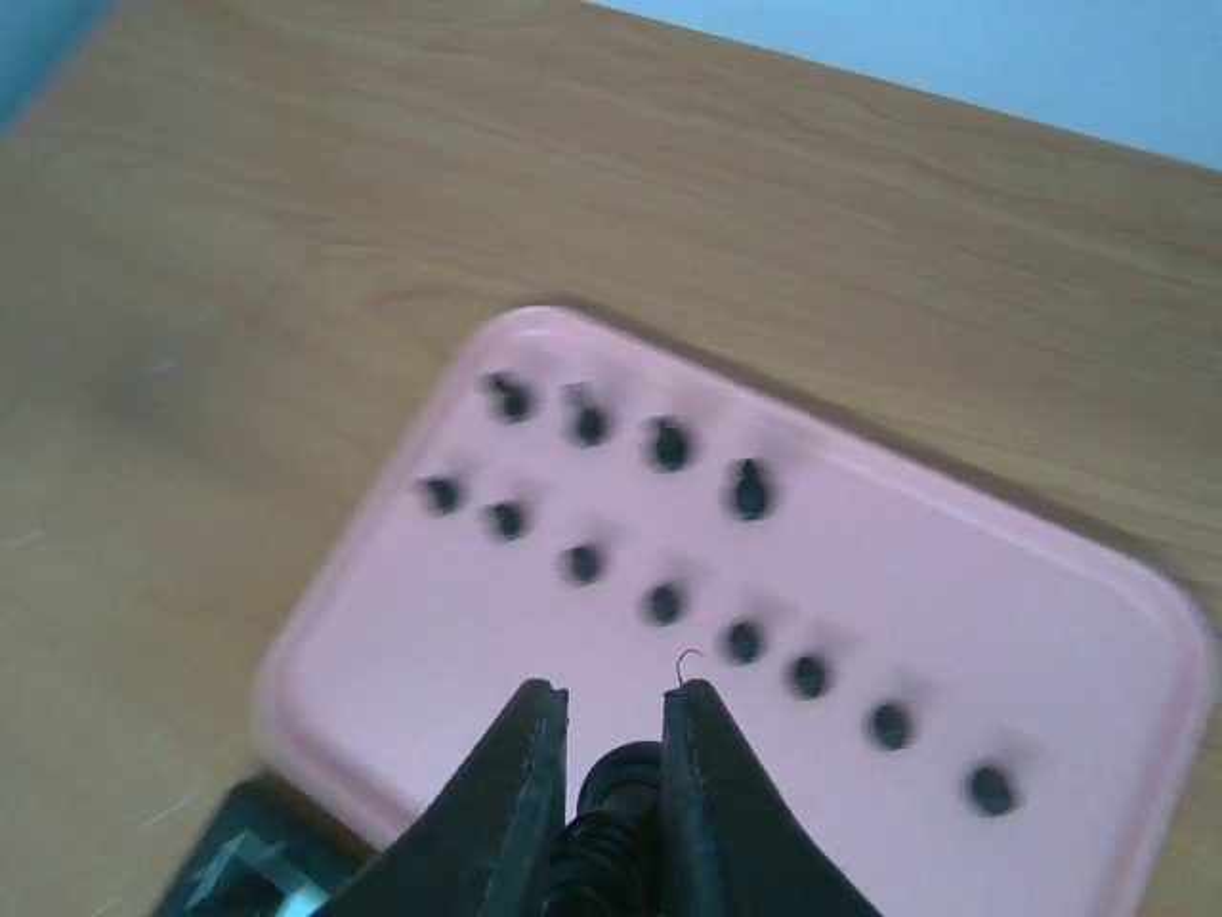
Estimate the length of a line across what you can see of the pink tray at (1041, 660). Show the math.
True size ≈ 31.3 cm
Edges: (351, 523), (1145, 871)
Size in the image = sqrt((1145 - 351)^2 + (871 - 523)^2) = 867 px
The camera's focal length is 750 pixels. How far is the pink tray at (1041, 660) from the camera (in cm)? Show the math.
Depth = focal length * true size / size in the image = 750 * 31.3 / 867 = 27.1 cm
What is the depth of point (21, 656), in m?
0.344
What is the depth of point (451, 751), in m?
0.293
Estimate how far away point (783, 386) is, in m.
0.321
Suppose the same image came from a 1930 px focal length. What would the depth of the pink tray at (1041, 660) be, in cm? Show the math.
Depth = focal length * true size / size in the image = 1930 * 31.3 / 867 = 69.7 cm
